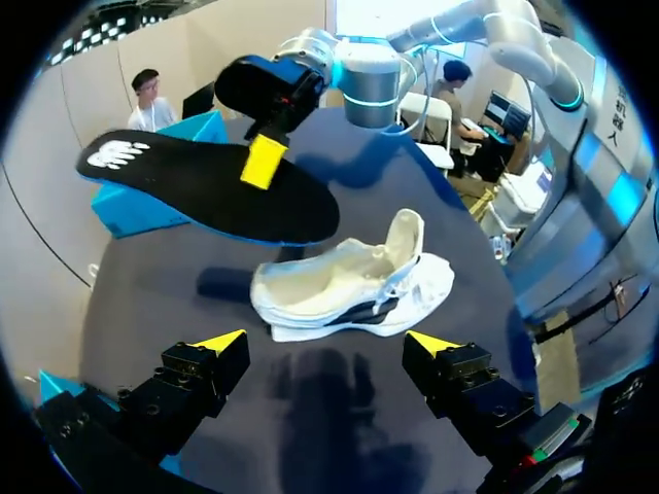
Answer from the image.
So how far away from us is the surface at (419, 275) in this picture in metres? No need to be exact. 0.28 m from the camera.
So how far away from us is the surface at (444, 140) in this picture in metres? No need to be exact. 1.53 m from the camera.
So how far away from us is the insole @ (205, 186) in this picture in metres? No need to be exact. 0.13 m from the camera.
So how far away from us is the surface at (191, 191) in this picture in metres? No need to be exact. 0.12 m from the camera.
